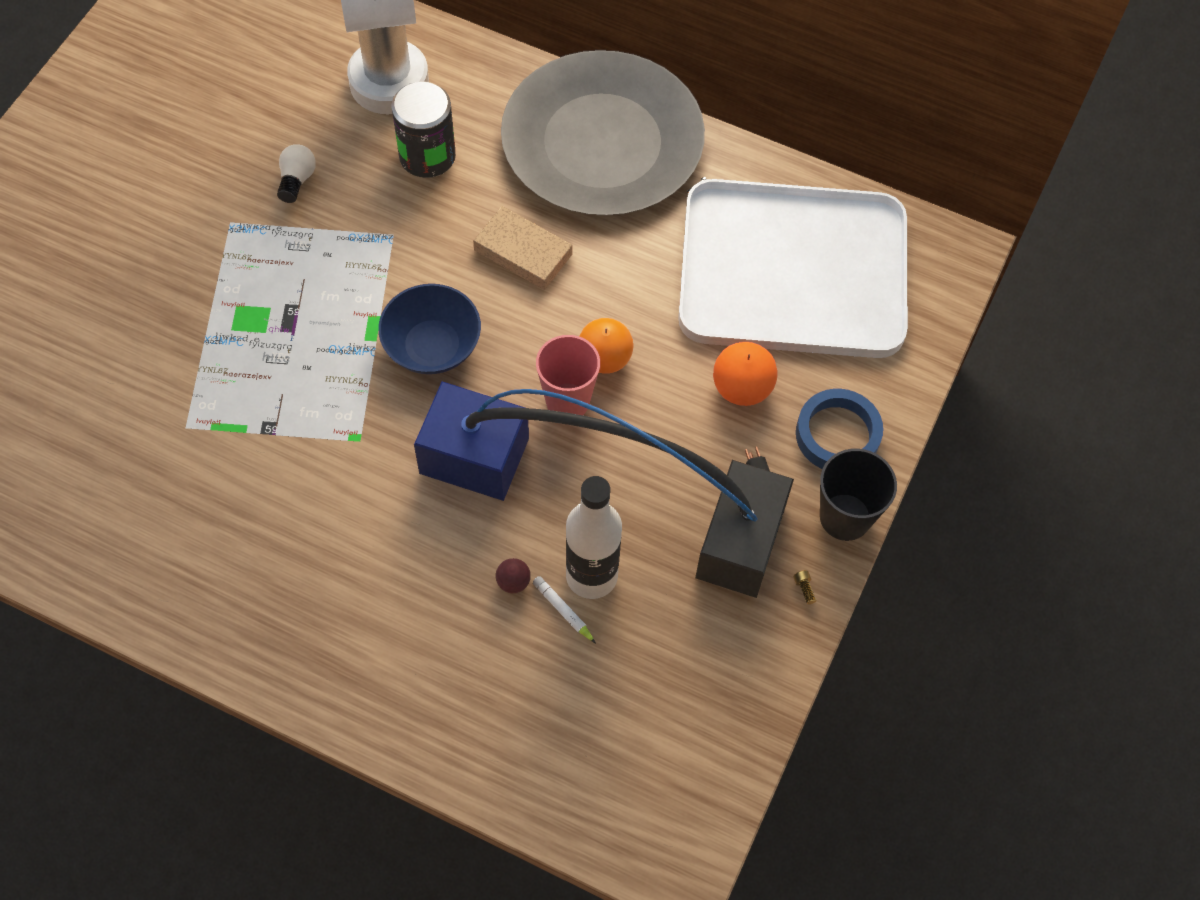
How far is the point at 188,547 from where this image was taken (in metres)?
1.82

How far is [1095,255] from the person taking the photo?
116.53 inches

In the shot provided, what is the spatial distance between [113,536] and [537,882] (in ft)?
3.11

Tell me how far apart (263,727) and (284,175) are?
71.2cm

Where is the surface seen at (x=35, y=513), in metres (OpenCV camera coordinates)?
(-0.655, 0.074, 1.831)

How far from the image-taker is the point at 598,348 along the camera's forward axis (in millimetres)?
1880

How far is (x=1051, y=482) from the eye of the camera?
274.7 centimetres

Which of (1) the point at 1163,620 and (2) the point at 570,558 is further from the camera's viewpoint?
(1) the point at 1163,620

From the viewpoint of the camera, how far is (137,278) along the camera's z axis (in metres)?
1.98

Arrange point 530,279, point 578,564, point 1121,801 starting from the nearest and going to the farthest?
point 578,564, point 530,279, point 1121,801

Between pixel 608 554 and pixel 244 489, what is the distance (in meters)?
0.46

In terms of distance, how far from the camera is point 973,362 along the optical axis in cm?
285.1

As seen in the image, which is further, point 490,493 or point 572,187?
point 572,187

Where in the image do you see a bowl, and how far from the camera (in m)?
(429, 328), 1.949 m

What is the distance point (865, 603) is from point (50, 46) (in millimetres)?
1925

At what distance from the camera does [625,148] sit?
2.08 m

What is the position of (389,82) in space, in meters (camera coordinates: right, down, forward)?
(-0.276, -0.482, 2.071)

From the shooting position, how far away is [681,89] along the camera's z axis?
2100 millimetres
